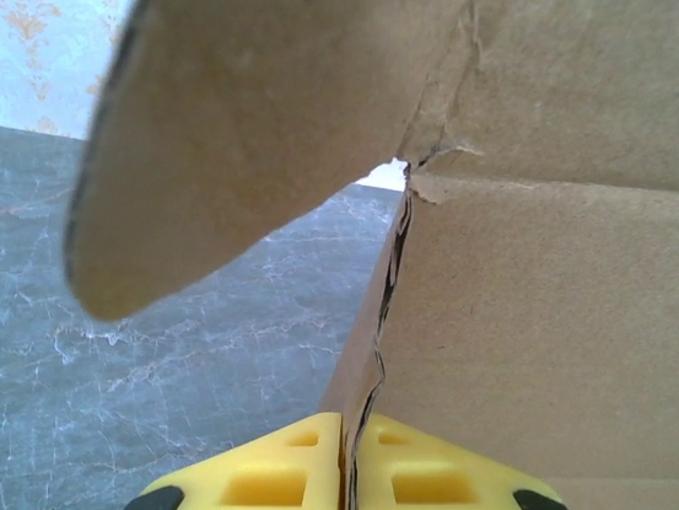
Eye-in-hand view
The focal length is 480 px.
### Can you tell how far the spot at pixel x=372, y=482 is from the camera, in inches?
2.6 inches.

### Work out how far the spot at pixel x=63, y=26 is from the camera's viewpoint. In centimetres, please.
40.4 centimetres.

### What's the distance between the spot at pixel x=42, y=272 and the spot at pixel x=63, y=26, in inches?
8.9 inches.

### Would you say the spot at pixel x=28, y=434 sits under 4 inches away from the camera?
No.

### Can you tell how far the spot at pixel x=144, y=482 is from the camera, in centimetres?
22.4 centimetres.

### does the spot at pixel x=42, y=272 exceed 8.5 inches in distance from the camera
Yes.

